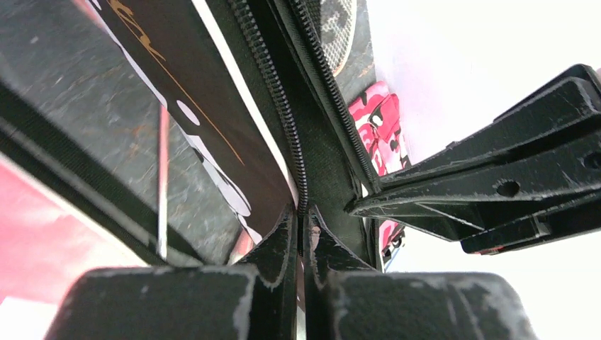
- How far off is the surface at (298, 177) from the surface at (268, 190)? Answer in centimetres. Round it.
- The vector from the surface at (268, 190) to the surface at (298, 177) has a length of 3 cm.
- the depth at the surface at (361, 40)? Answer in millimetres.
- Looking through the camera, the surface at (361, 40) is about 556 mm away.
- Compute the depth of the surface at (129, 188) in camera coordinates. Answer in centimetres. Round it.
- Relative to the camera, the surface at (129, 188) sits at a depth of 26 cm.
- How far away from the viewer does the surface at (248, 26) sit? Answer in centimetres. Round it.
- Looking through the camera, the surface at (248, 26) is about 10 cm away.
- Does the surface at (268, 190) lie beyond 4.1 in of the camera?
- Yes
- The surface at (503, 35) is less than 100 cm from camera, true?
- Yes
